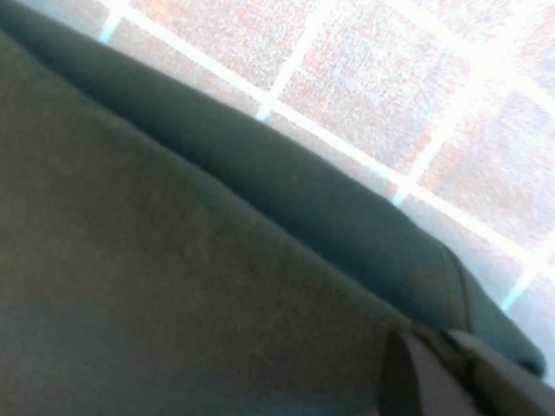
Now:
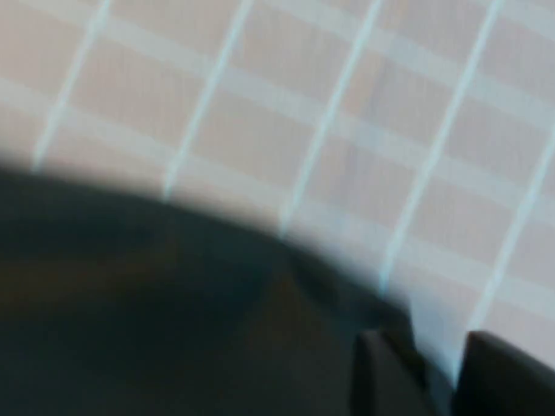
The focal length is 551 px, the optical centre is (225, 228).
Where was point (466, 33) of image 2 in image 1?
out of view
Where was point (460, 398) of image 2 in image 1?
on the gripper
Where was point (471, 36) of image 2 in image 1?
out of view
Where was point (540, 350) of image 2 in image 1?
out of view
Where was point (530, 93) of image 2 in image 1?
out of view
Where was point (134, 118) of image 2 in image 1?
out of view
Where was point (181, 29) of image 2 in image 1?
out of view
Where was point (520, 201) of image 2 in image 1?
out of view
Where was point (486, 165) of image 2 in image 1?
out of view
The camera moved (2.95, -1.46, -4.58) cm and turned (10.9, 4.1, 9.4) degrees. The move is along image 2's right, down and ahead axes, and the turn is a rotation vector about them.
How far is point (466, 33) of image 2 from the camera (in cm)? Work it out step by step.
Match in image 1: out of view, so can't triangulate
Estimated depth ≈ 22.2 cm
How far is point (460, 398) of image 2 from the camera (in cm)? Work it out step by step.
Match in image 1: it moves with the camera, so can't triangulate
Estimated depth ≈ 10.6 cm
